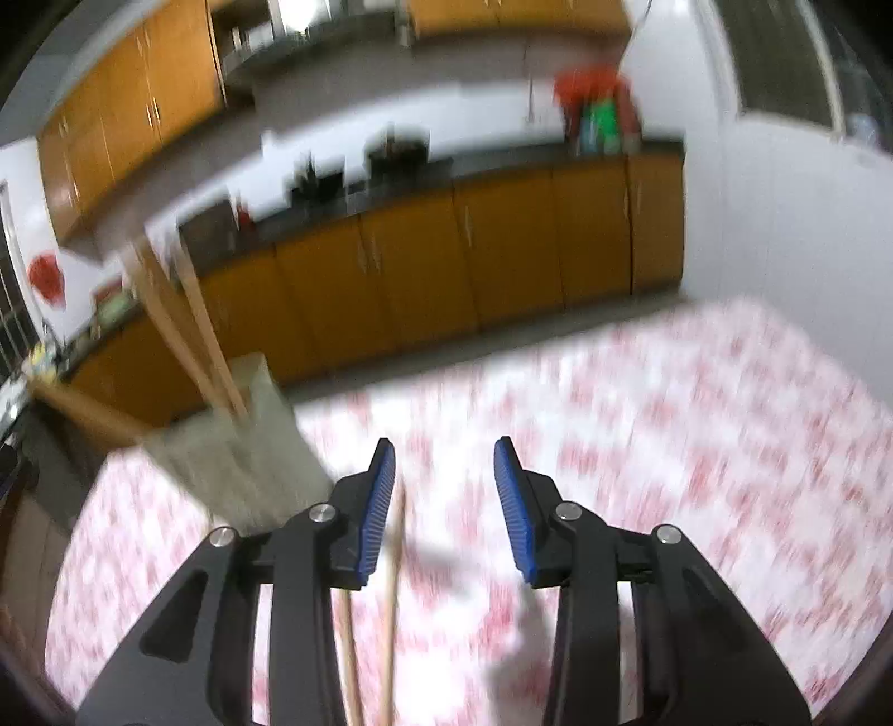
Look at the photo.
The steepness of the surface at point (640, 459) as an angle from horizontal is 0 degrees.
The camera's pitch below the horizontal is 34 degrees.
